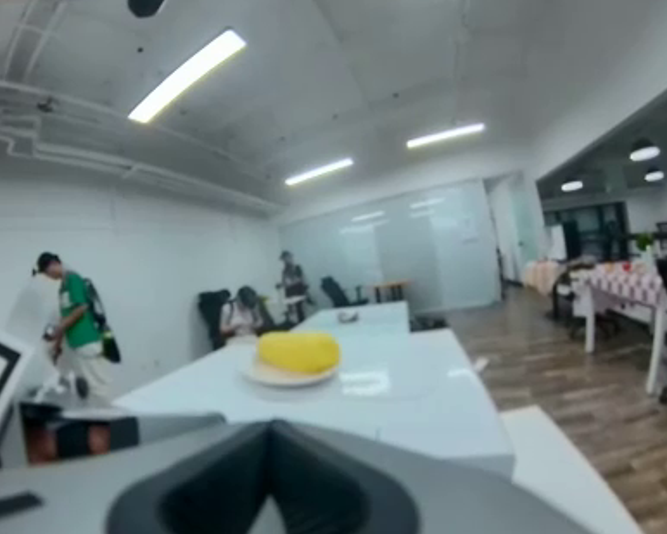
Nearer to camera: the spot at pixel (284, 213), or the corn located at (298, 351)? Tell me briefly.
The closer one is the corn located at (298, 351).

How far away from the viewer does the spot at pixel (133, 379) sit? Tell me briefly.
It's about 235 centimetres away.

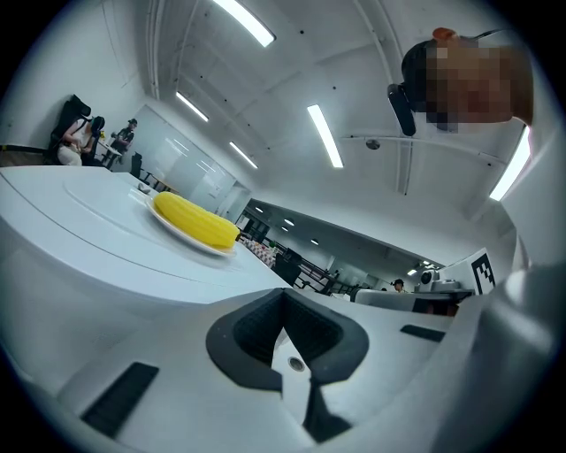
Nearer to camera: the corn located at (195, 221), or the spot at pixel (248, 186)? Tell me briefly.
The closer one is the corn located at (195, 221).

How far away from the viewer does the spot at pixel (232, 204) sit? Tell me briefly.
It's about 523 centimetres away.

